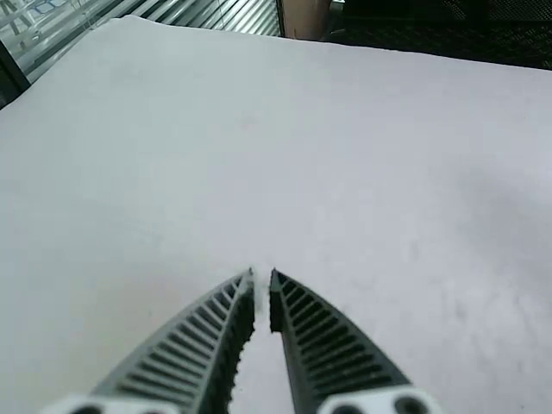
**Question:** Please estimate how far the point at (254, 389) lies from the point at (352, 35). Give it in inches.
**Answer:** 20.0

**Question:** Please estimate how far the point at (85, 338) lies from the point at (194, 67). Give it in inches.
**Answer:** 11.0

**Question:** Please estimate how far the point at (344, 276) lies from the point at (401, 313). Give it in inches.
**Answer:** 1.6

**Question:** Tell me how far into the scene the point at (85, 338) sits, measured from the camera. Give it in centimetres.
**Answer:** 25.0

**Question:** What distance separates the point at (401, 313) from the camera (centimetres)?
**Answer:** 24.3

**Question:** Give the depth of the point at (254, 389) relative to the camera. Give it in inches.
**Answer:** 8.8

